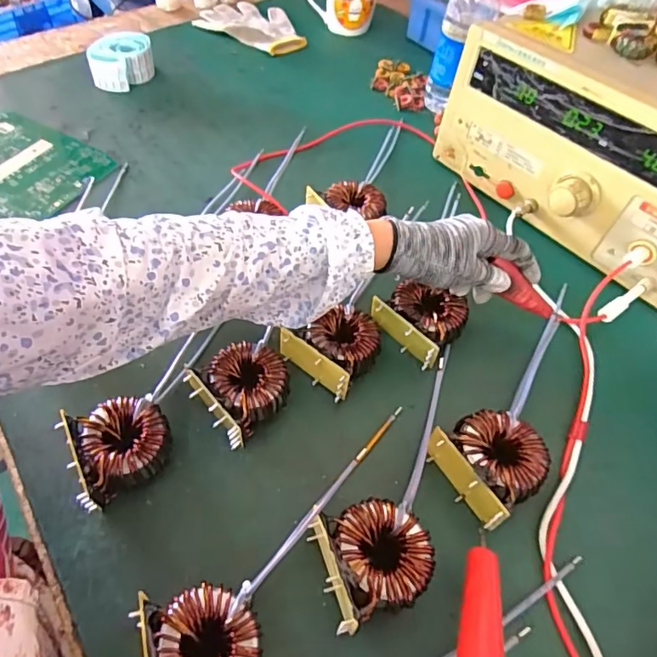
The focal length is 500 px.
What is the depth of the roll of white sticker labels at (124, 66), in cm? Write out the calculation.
Edge pixels: (88, 62), (154, 62)
Real size ≈ 10.2 cm
Size in the image = 154 - 88 = 66 px
Depth = focal length × real size / size in the image = 500 × 10.2 / 66 = 77.3 cm
